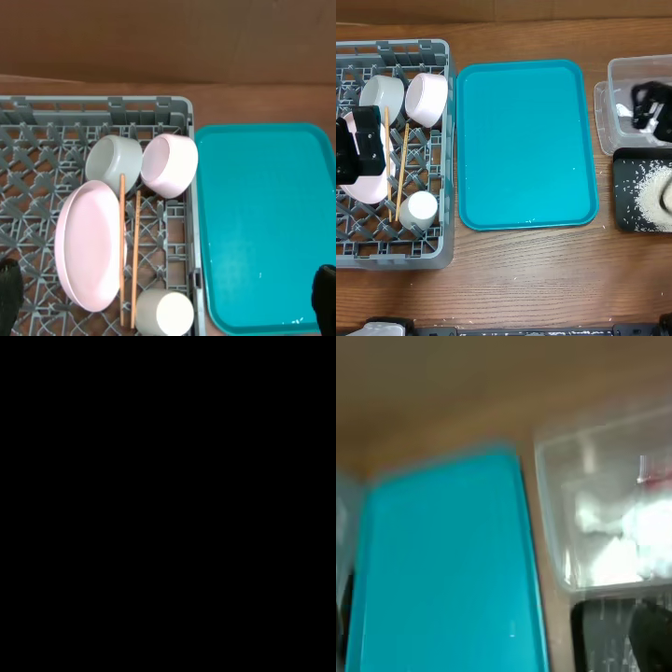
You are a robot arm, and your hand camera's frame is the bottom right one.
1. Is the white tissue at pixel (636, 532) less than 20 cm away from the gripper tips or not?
No
